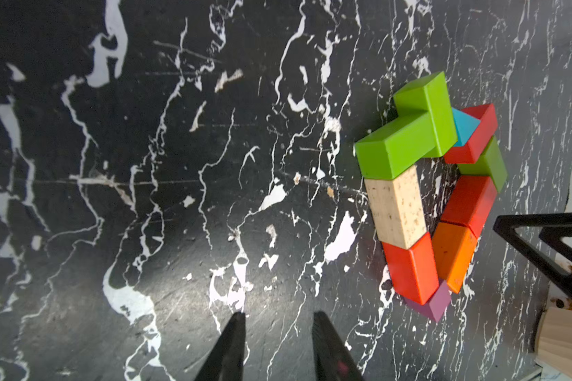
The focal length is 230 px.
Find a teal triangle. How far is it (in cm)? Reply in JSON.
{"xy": [467, 122], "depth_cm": 21.3}
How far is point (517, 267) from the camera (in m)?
0.39
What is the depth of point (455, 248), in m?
0.23
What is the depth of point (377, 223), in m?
0.20
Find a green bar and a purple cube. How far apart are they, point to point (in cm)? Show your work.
Green bar: at (396, 145), depth ~ 16.9 cm
Purple cube: at (433, 309), depth ~ 21.6 cm
Offset in the image plane ~ 14.7 cm
Depth offset = 21.6 - 16.9 = 4.7 cm
Distance = sqrt(offset in the image plane**2 + depth offset**2) = sqrt(14.7**2 + 4.7**2) = 15.4 cm
